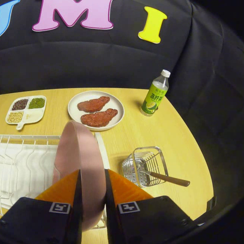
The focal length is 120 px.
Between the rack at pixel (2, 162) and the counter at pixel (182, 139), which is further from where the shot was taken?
counter
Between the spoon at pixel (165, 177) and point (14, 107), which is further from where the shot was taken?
point (14, 107)
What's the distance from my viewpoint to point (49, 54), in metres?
0.372
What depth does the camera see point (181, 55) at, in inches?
26.4
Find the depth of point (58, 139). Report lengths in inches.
9.8
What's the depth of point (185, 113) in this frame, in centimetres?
85.0
